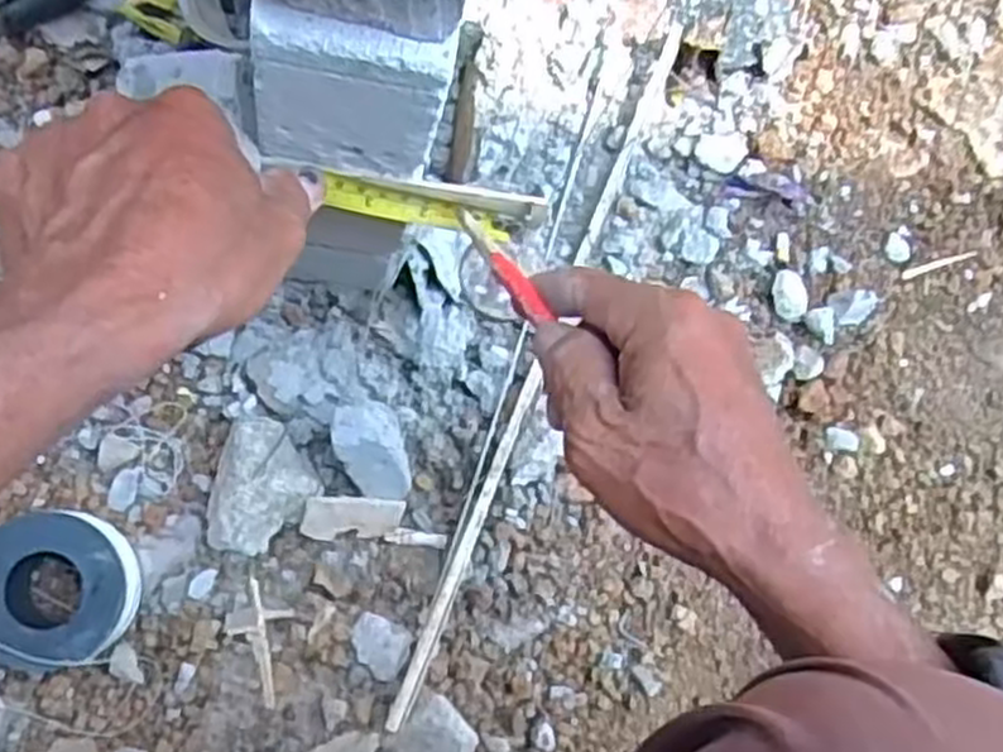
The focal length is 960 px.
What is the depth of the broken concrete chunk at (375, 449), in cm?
56.7
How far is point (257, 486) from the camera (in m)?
0.555
